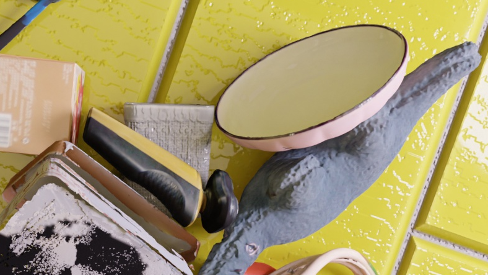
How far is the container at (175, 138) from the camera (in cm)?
59.6
